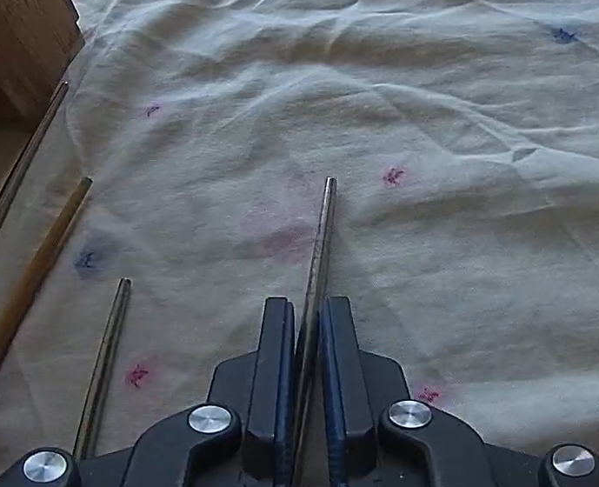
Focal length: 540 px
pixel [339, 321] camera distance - 11 cm.
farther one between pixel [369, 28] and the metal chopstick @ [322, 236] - Pixel [369, 28].
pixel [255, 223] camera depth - 15 cm.
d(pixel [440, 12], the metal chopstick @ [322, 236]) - 10 cm.
